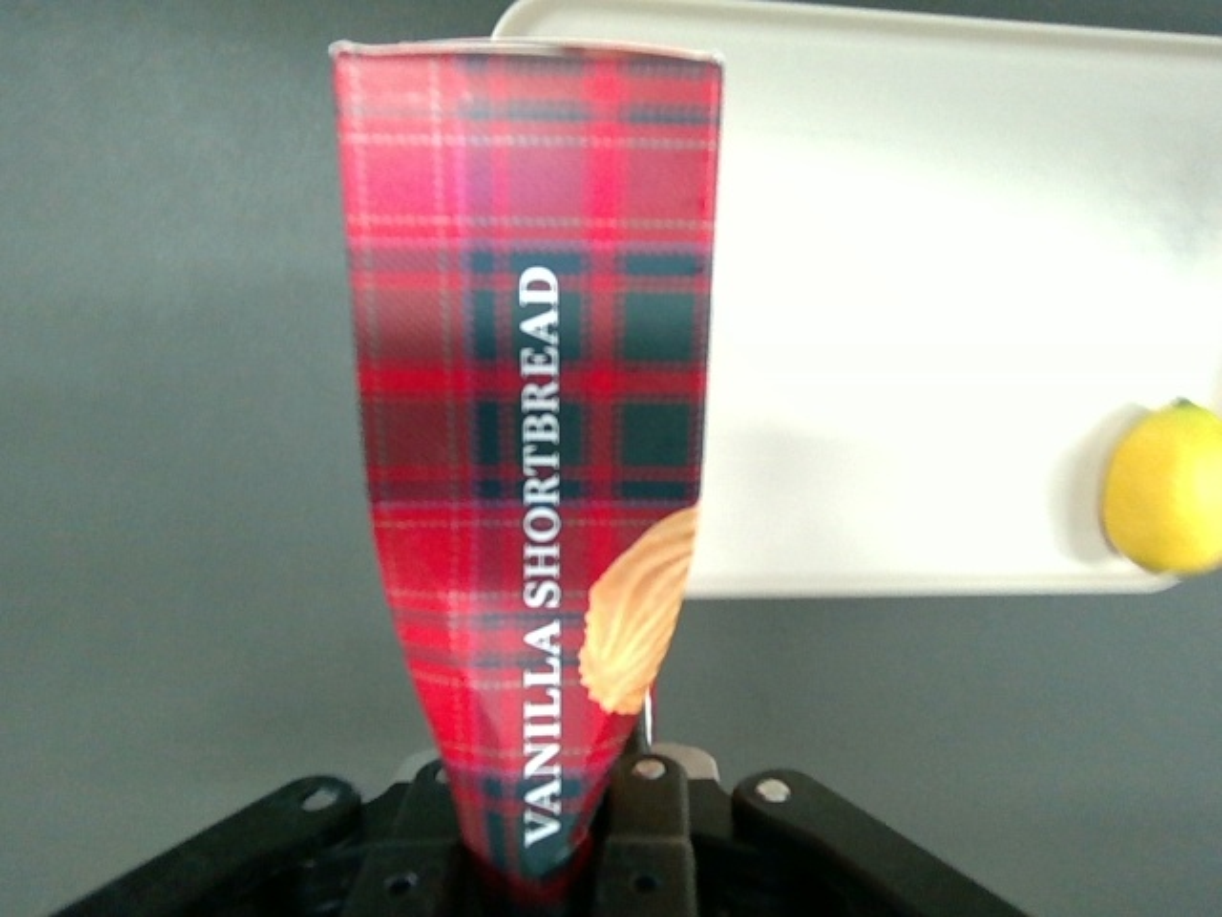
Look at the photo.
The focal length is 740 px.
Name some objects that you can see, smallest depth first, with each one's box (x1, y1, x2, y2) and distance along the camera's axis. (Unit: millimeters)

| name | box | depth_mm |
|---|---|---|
| white rectangular tray | [496, 0, 1222, 596] | 358 |
| yellow lemon | [1102, 399, 1222, 575] | 360 |

